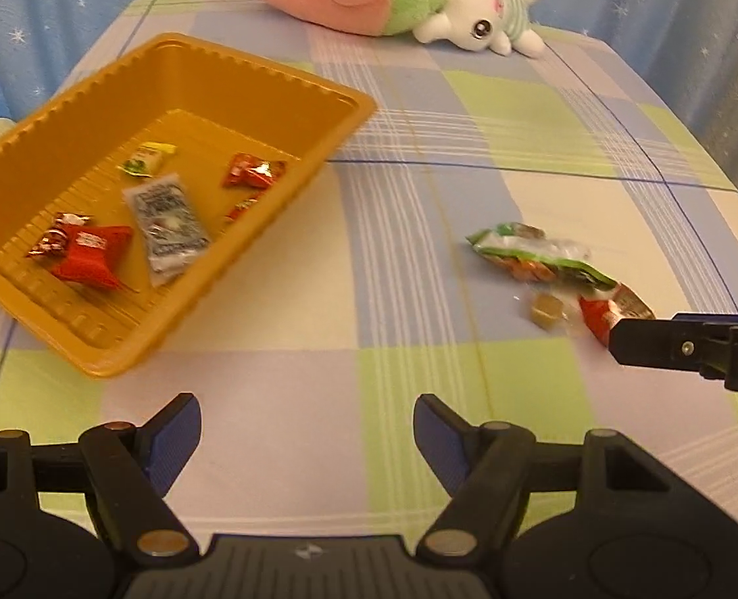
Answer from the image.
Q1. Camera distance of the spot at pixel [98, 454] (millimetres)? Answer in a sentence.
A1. It's 79 mm away.

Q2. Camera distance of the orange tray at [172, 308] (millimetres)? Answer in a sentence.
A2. It's 213 mm away.

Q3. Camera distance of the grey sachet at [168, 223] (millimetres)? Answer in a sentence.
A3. It's 295 mm away.

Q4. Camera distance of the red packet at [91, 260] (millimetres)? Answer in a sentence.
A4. It's 260 mm away.

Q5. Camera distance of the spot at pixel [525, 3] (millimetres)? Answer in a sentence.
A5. It's 570 mm away.

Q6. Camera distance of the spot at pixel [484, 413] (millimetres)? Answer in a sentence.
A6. It's 279 mm away.

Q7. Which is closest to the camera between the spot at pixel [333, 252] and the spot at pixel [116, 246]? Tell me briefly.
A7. Looks like the spot at pixel [116, 246].

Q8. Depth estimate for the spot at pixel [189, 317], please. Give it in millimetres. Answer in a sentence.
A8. The spot at pixel [189, 317] sits about 285 mm away.

